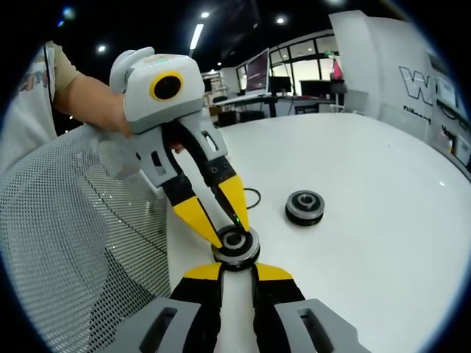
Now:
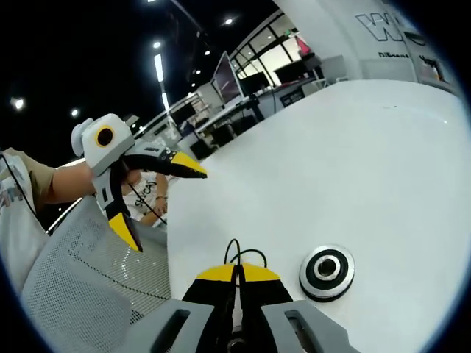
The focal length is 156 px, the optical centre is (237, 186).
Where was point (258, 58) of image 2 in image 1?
[291, 63]
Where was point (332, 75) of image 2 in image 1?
[351, 106]
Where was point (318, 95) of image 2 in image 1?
[332, 116]
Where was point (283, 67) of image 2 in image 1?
[310, 81]
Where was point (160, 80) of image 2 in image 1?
[192, 48]
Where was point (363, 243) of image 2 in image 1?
[332, 204]
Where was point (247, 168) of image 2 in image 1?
[254, 143]
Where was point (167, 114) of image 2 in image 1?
hidden
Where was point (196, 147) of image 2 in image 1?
hidden
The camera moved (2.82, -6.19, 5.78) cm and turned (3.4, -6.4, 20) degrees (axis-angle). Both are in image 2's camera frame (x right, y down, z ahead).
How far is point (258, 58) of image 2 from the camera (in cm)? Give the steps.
Same point in image 1: (291, 63)
Lens distortion: too large to triangulate
Depth ≈ 285.3 cm
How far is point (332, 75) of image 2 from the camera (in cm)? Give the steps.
Same point in image 1: (351, 106)
Lens distortion: too large to triangulate
Depth ≈ 144.6 cm
